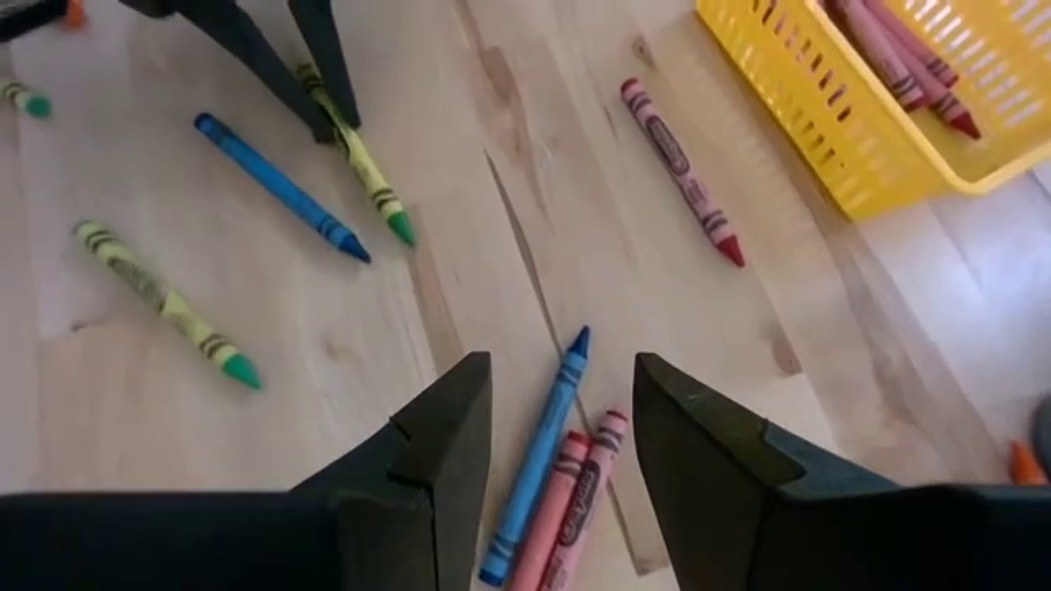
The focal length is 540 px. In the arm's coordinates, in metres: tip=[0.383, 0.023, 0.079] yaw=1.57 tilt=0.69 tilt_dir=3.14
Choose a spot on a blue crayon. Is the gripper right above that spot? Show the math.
Blue crayon: pixel (542, 435)
Spot straight below the gripper: (551, 419)
Offset right in the picture ≈ -0.003 m
Offset up in the picture ≈ -0.005 m
Picture right, in the arm's axes = (cos(yaw), sin(yaw)) = (cos(1.57), sin(1.57)) = (0.001, 1.000)
Picture up, in the arm's axes = (-sin(yaw), cos(yaw)) = (-1.000, 0.001)
Move = offset right × picture right + offset up × picture up = -0.003 × (0.001, 1.000) + (-0.005) × (-1.000, 0.001) = (0.005, -0.003) m
Goal = tip + move = (0.383, 0.023) + (0.005, -0.003) = (0.388, 0.020) m
Distance to move = √(0.005² + (-0.003)²) = 0.006 m
Lined up (within 0.02 m)? 0.006 < 0.02, so yes
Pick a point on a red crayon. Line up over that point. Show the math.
Red crayon: pixel (682, 164)
Spot straight below the gripper: (551, 419)
Offset right in the picture ≈ 0.054 m
Offset up in the picture ≈ 0.102 m
Picture right, in the arm's axes = (cos(yaw), sin(yaw)) = (cos(1.57), sin(1.57)) = (0.001, 1.000)
Picture up, in the arm's axes = (-sin(yaw), cos(yaw)) = (-1.000, 0.001)
Move = offset right × picture right + offset up × picture up = 0.054 × (0.001, 1.000) + 0.102 × (-1.000, 0.001) = (-0.102, 0.054) m
Goal = tip + move = (0.383, 0.023) + (-0.102, 0.054) = (0.281, 0.077) m
Distance to move = √((-0.102)² + 0.054²) = 0.115 m
Lined up to begin with (within 0.02 m)? 0.115 ≥ 0.02, so no
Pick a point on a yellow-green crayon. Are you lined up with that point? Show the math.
Yellow-green crayon: pixel (355, 156)
Spot straight below the gripper: (551, 419)
Offset right in the picture ≈ -0.077 m
Offset up in the picture ≈ 0.100 m
Picture right, in the arm's axes = (cos(yaw), sin(yaw)) = (cos(1.57), sin(1.57)) = (0.001, 1.000)
Picture up, in the arm's axes = (-sin(yaw), cos(yaw)) = (-1.000, 0.001)
Move = offset right × picture right + offset up × picture up = -0.077 × (0.001, 1.000) + 0.100 × (-1.000, 0.001) = (-0.100, -0.077) m
Goal = tip + move = (0.383, 0.023) + (-0.100, -0.077) = (0.283, -0.054) m
Distance to move = √((-0.100)² + (-0.077)²) = 0.126 m
Lined up (within 0.02 m)? 0.126 ≥ 0.02, so no
